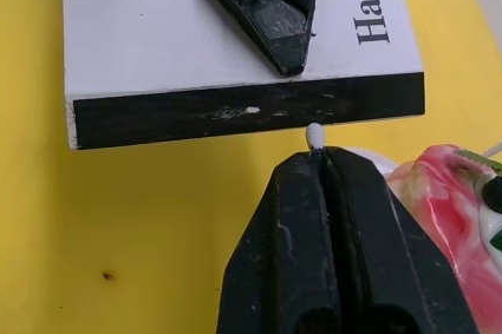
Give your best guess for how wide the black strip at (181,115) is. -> 1.1 centimeters.
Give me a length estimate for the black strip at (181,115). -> 8.4 centimeters.
